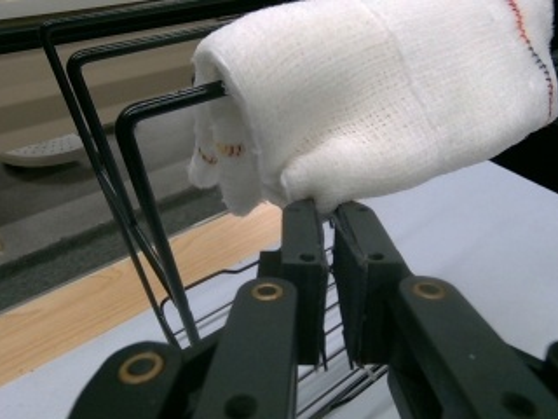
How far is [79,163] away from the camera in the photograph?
66.76 inches

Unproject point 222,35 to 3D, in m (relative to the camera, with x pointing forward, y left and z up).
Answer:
(0.092, 0.014, 0.042)

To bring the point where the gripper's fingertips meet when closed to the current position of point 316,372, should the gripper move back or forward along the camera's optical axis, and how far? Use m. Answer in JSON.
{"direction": "forward", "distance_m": 0.196}

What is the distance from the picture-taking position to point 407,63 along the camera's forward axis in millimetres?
102

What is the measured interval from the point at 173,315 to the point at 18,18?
3.364ft

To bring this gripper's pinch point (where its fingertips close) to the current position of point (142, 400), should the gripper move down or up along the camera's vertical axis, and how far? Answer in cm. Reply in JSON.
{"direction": "down", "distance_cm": 1.8}

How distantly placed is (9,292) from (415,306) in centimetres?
141.4

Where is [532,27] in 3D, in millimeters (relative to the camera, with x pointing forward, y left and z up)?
(123, -84, 60)

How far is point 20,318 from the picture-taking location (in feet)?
1.23

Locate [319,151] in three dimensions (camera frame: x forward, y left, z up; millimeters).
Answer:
(103, -11, 16)

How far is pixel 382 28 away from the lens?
99 millimetres

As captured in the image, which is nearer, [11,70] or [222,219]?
[222,219]

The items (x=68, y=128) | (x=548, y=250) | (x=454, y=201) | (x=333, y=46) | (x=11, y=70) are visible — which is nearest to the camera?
(x=333, y=46)

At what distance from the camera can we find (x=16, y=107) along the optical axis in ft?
3.66

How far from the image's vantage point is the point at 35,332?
14.21 inches

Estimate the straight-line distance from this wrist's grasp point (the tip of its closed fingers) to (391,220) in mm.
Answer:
364

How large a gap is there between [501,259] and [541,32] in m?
0.34

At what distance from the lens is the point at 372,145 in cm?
10.0

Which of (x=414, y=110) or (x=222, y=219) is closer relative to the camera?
(x=414, y=110)

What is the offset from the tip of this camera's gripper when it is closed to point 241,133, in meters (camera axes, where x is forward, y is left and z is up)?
(-0.006, 0.022, 0.029)

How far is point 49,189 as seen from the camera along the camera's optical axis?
155.2 centimetres

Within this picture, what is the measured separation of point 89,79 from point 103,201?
488mm

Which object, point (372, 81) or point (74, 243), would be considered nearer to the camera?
point (372, 81)

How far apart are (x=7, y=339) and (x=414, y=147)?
1.348 ft

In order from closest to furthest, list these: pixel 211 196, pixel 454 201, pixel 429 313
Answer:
pixel 429 313
pixel 454 201
pixel 211 196

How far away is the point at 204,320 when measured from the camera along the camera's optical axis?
0.35 meters

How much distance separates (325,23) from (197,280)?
1.076 ft
